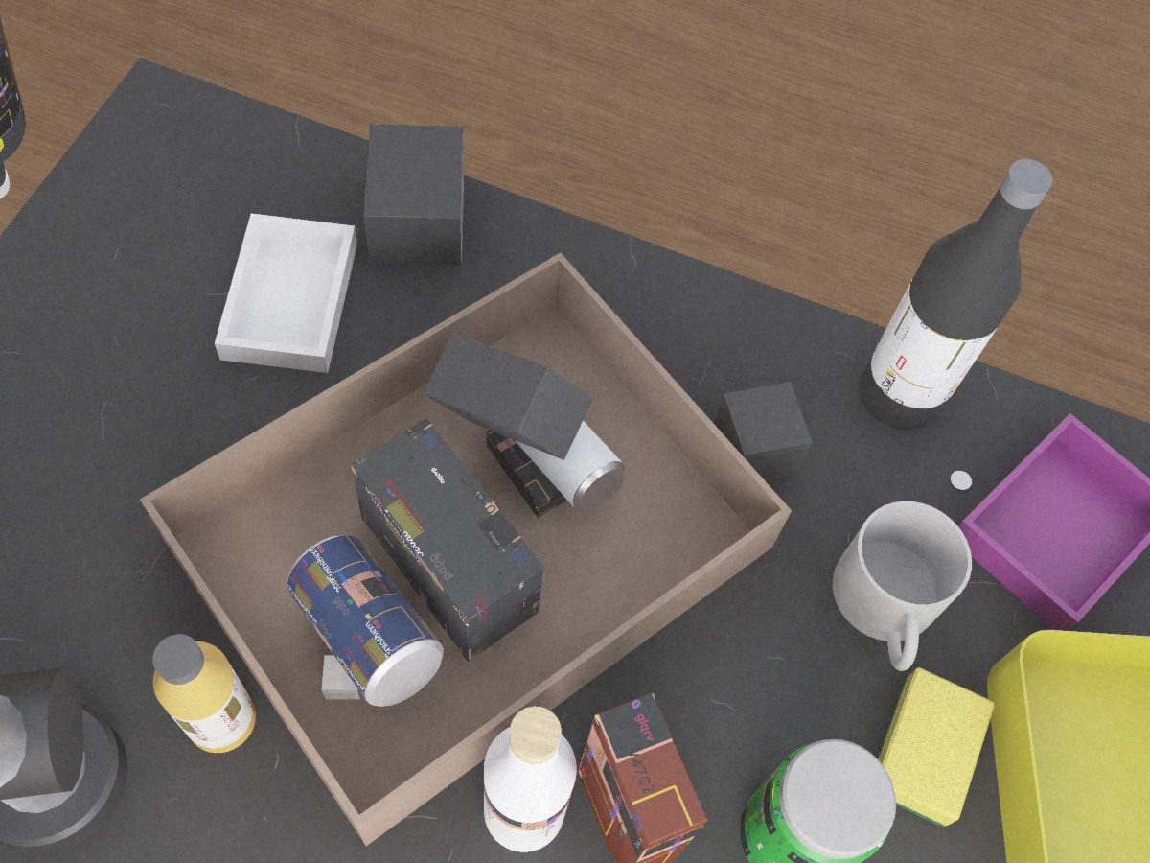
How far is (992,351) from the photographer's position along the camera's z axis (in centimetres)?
219.4

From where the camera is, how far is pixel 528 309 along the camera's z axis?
3.618 feet

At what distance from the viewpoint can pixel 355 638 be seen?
0.89 m

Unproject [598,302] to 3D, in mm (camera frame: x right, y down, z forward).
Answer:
(20, -109, 1051)

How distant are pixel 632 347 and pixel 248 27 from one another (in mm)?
1714

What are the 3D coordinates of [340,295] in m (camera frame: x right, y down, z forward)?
(-0.208, -0.120, 1.105)

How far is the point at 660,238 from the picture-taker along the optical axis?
226.2 cm

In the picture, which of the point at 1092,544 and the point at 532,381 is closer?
the point at 532,381

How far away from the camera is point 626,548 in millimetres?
1027

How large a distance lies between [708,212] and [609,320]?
4.278ft

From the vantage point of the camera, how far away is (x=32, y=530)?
3.293ft

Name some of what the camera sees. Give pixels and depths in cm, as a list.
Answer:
- box [448,538]: 91.5 cm
- tray [1063,524]: 106.3 cm

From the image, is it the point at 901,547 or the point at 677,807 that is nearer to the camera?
the point at 677,807

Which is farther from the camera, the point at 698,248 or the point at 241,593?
the point at 698,248

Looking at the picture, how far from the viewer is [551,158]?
2.33 meters

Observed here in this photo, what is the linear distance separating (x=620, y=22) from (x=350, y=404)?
1.71 metres

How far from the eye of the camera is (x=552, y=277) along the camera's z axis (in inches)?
42.75

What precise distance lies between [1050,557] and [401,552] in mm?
542
